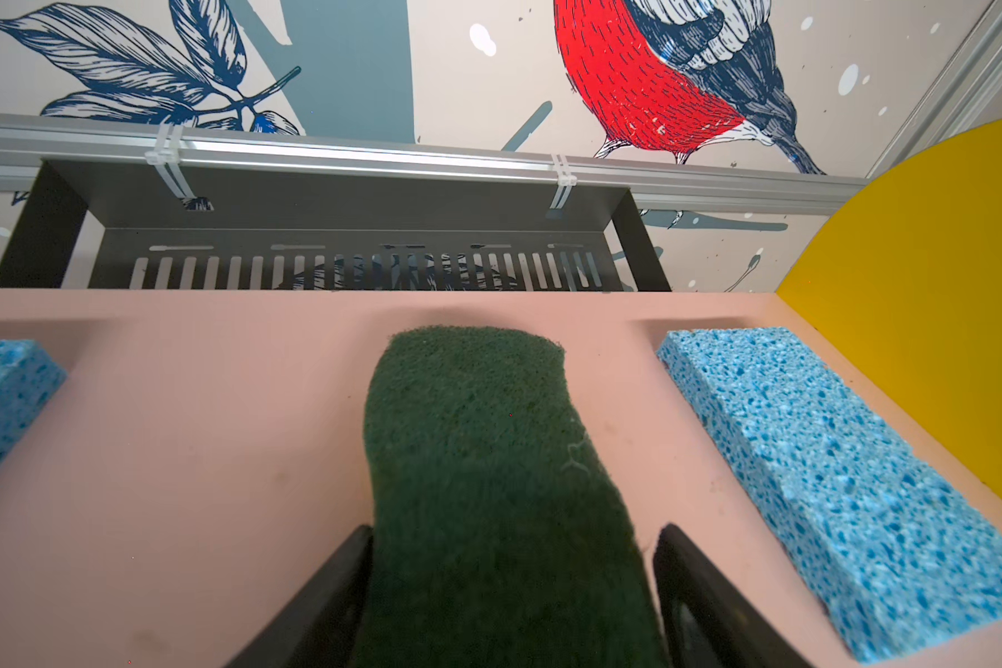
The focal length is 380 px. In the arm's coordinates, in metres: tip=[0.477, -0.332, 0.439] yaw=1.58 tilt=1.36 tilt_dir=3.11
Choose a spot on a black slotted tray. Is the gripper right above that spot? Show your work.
Black slotted tray: at (351, 219)
Spot straight below the gripper: (500, 576)
Gap right in the image ≈ -0.123 m
Gap up in the image ≈ 0.244 m
Image right, in the arm's axes = (cos(yaw), sin(yaw)) = (cos(1.58), sin(1.58)) = (-0.009, 1.000)
Image up, in the arm's axes = (-sin(yaw), cos(yaw)) = (-1.000, -0.009)
Move = gap right * image right + gap up * image up = -0.123 * (-0.009, 1.000) + 0.244 * (-1.000, -0.009) = (-0.243, -0.125) m
Goal = tip + move = (0.477, -0.332) + (-0.243, -0.125) = (0.234, -0.457) m
Distance to move = sqrt((-0.243)^2 + (-0.125)^2) = 0.273 m
Lined up (within 0.02 m)? 0.273 >= 0.02, so no
